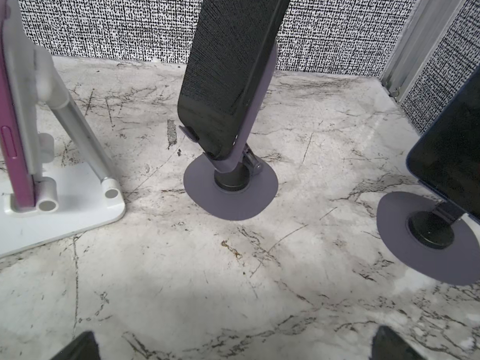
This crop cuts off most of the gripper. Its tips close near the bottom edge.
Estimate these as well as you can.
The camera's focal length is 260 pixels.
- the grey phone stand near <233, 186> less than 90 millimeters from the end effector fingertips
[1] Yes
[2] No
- 2
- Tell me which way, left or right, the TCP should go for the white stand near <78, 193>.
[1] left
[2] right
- 1
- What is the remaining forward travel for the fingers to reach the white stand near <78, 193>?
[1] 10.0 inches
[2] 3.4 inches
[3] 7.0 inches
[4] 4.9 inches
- 4
